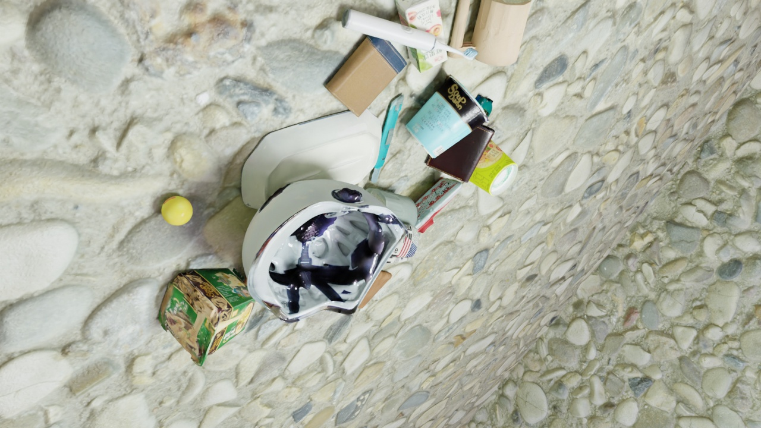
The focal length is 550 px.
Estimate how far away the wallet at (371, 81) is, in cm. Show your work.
Endpoints: (392, 44), (340, 101)
Real size ≈ 11.7 cm
Apparent size = √((392 - 340)² + (101 - 44)²) = 77 px
Distance from the camera = focal length × real size / apparent size = 550 × 11.7 / 77 = 83.6 cm
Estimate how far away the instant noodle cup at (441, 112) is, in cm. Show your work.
Endpoints: (420, 143), (471, 94)
Real size ≈ 12.5 cm
Apparent size = √((471 - 420)² + (143 - 94)²) = 71 px
Distance from the camera = focal length × real size / apparent size = 550 × 12.5 / 71 = 96.8 cm
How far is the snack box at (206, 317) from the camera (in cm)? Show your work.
Endpoints: (171, 334), (240, 275)
Real size ≈ 14.6 cm
Apparent size = √((240 - 171)² + (334 - 275)²) = 91 px
Distance from the camera = focal length × real size / apparent size = 550 × 14.6 / 91 = 88.2 cm
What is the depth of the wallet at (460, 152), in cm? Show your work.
Endpoints: (483, 124), (454, 178)
Real size ≈ 11.9 cm
Apparent size = √((483 - 454)² + (178 - 124)²) = 61 px
Distance from the camera = focal length × real size / apparent size = 550 × 11.9 / 61 = 107.3 cm
